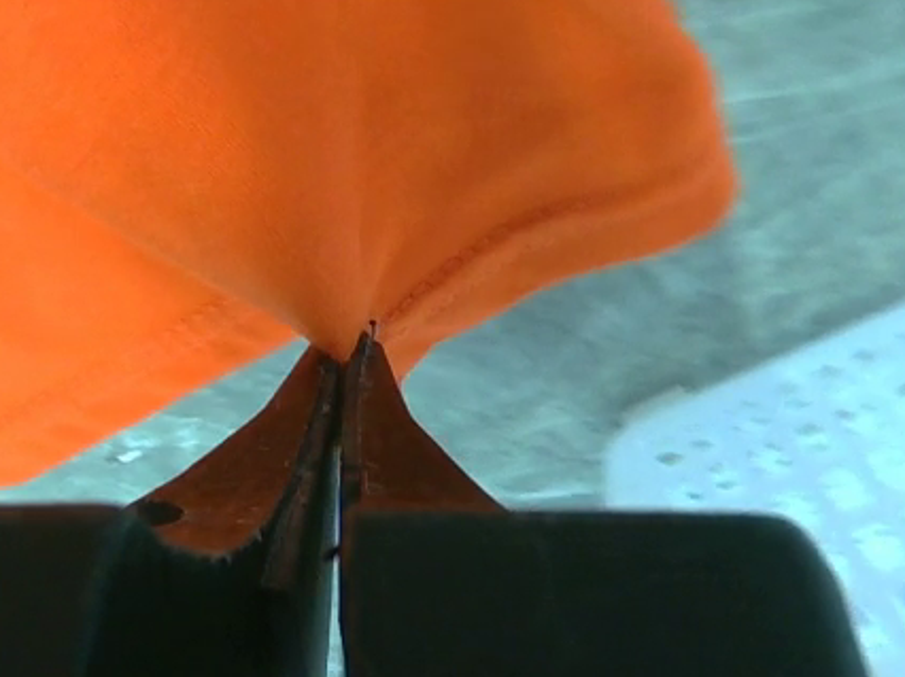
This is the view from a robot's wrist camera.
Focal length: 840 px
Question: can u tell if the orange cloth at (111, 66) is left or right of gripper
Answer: left

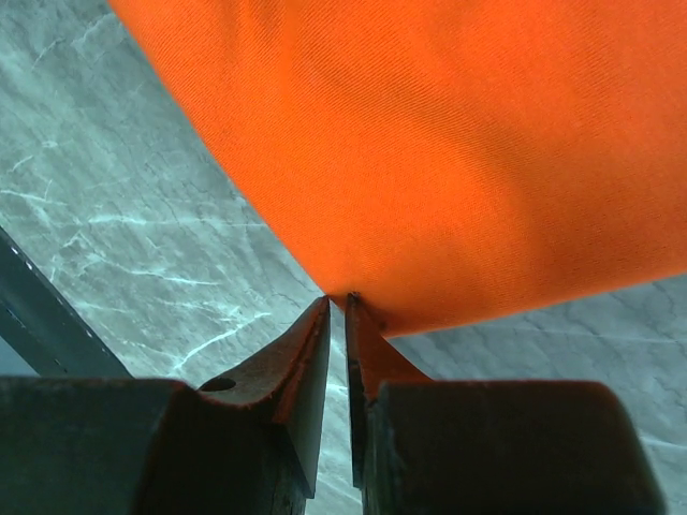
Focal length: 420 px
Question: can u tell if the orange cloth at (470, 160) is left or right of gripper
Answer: right

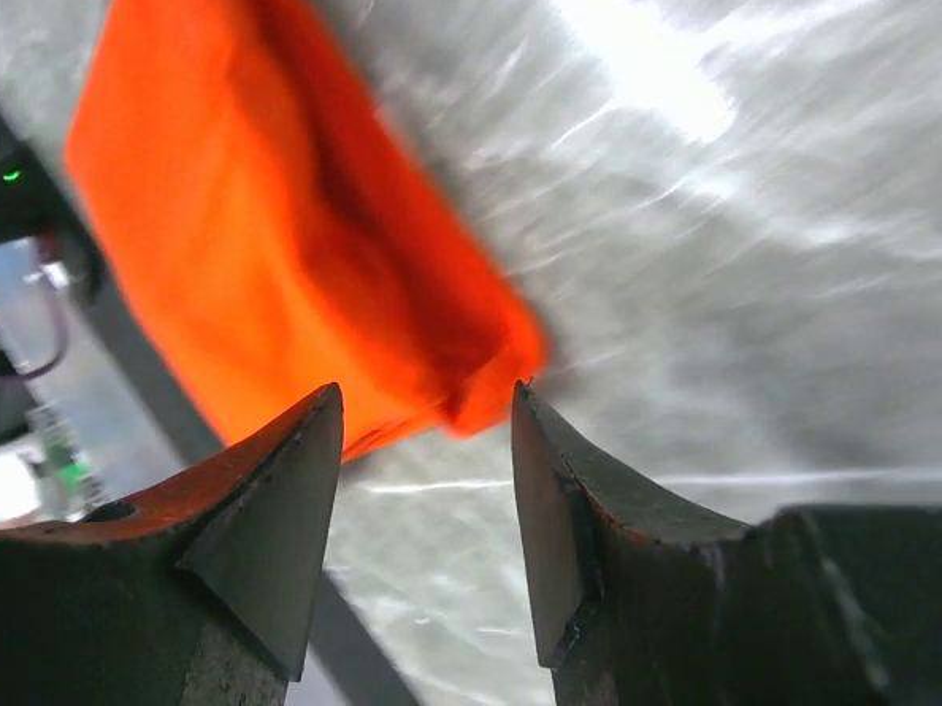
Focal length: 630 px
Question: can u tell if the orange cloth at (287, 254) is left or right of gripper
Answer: left

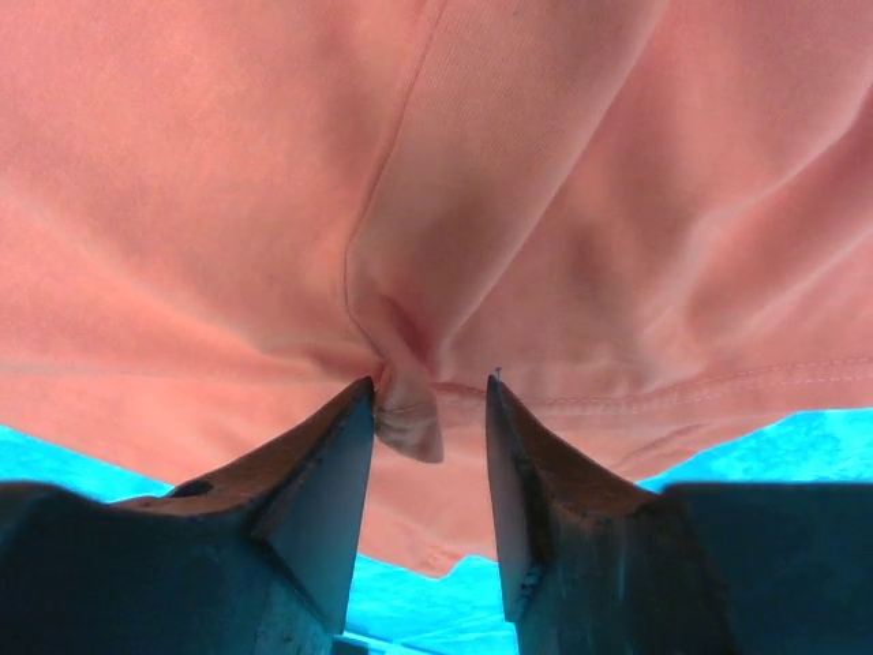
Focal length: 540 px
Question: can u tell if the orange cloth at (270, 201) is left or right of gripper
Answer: left

